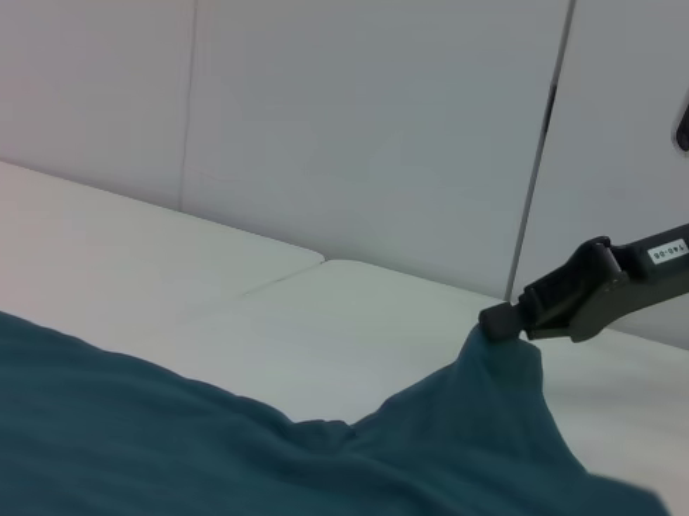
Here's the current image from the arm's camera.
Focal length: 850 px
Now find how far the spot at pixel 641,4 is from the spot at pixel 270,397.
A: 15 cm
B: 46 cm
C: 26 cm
B

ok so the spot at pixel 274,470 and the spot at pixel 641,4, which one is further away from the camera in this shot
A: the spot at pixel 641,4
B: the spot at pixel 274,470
A

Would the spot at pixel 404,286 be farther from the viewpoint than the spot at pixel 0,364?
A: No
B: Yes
B

